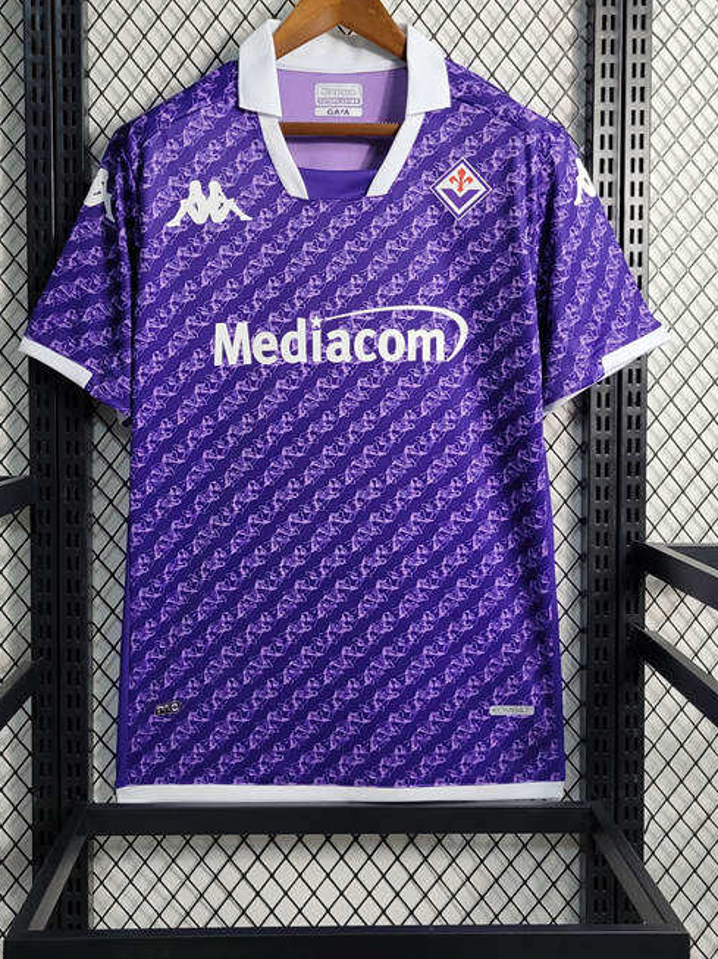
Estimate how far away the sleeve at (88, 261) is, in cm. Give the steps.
Endpoints: (127, 124), (123, 418)
Actual size ≈ 29.5 cm
Size in the image = sqrt((127 - 123)^2 + (418 - 124)^2) = 294 px
Focal length ≈ 1100 px
Depth = focal length * actual size / size in the image = 1100 * 29.5 / 294 = 110.4 cm
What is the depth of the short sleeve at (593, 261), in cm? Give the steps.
Endpoints: (554, 140), (656, 348)
Actual size ≈ 23.3 cm
Size in the image = sqrt((656 - 554)^2 + (348 - 140)^2) = 232 px
Depth = focal length * actual size / size in the image = 1100 * 23.3 / 232 = 110.5 cm
